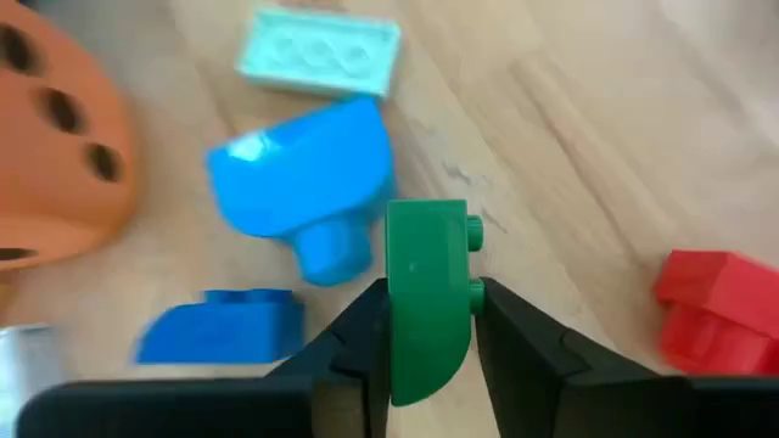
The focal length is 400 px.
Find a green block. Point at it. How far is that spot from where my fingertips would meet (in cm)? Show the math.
Where the fingertips would meet: pixel (429, 291), depth ≈ 11.0 cm
Green block: pixel (426, 280), depth ≈ 9.1 cm
Ahead = object depth − fingertip depth = 9.1 − 11.0 = -1.9 cm
Right of the fingertips ≈ -0.2 cm
Down from the fingertips ≈ -0.6 cm
Total distance = √(ahead² + right² + down²) = √((-1.9)² + (-0.2)² + (-0.6)²) = 2.0 cm
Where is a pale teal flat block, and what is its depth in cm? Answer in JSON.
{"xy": [319, 52], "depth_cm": 16.4}
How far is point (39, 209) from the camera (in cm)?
12.5
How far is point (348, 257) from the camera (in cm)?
13.1
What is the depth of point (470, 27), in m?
0.17
